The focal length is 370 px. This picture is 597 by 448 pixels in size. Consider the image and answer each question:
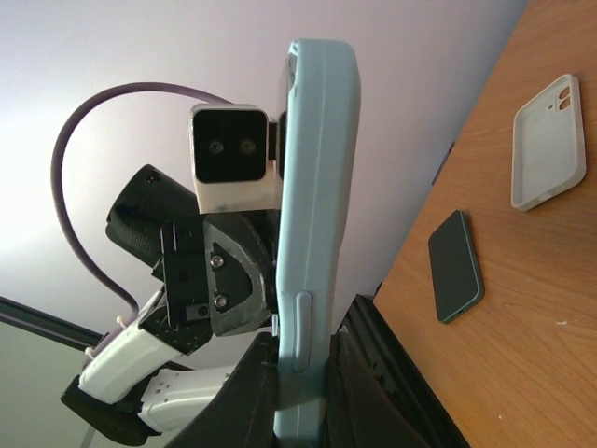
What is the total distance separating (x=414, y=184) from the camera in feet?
2.28

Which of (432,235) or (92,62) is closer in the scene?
(432,235)

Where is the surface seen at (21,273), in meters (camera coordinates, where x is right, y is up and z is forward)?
(-0.523, -0.096, 0.683)

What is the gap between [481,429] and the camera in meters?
0.31

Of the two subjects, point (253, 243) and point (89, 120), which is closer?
point (253, 243)

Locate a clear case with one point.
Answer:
(550, 139)

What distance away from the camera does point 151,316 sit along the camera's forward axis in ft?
1.09

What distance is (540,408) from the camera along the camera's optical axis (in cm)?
27.2

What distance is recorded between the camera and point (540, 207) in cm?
35.8

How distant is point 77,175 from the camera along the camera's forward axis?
2.107 feet

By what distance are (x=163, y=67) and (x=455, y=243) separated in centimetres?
54.1

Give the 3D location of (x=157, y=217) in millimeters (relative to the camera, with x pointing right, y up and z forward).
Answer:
(-104, 3, 268)

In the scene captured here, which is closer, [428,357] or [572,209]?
[572,209]

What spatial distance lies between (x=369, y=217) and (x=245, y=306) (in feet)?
1.86

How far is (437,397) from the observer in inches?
15.06

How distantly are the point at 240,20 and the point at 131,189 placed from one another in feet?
1.57

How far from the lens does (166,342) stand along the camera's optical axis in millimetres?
357

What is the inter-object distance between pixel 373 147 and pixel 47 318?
0.71 meters
